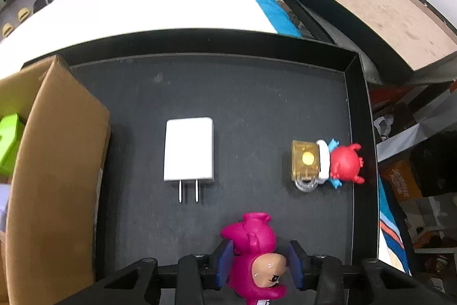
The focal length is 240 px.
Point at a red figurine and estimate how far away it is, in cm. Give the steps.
Location: (343, 163)
Edges: (345, 145), (347, 181)
Size in the image = √((347 - 345)² + (181 - 145)²) = 36 px
Real size ≈ 2.8 cm
Depth = focal length · real size / size in the image = 240 · 2.8 / 36 = 18.7 cm
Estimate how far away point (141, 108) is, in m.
0.187
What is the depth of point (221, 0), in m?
0.224
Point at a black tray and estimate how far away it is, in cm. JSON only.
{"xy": [361, 112], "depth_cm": 18.9}
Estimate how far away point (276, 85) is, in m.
0.206
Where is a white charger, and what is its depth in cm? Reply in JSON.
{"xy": [188, 152], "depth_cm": 16.4}
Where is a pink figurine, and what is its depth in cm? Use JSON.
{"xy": [255, 258], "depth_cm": 12.4}
